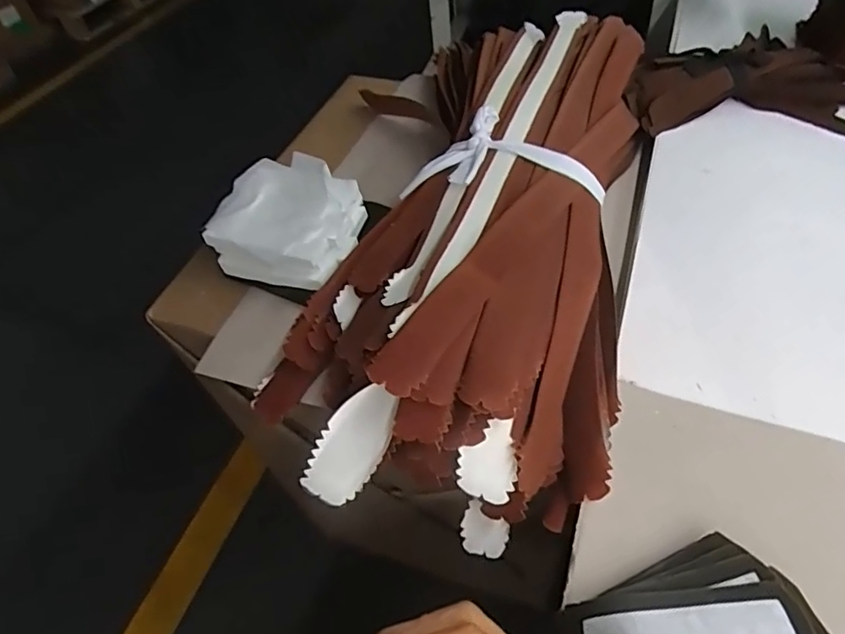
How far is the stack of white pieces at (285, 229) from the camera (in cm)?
56.1
